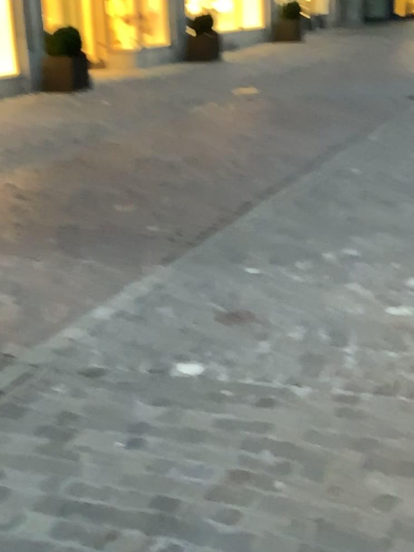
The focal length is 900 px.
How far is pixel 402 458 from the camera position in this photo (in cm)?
262

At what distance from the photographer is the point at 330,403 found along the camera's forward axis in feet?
9.76

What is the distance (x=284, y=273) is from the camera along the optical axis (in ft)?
14.2

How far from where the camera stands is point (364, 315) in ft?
12.2

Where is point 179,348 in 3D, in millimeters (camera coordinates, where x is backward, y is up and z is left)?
(-3526, -285, 108)

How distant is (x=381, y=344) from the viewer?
340 cm

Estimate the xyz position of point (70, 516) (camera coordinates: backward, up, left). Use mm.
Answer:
(-2417, -644, 366)

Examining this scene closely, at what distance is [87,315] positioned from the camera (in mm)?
3957

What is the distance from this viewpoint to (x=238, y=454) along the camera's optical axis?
2.70 m

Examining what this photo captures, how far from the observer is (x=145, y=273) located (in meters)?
4.48

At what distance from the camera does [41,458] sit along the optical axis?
2744 mm
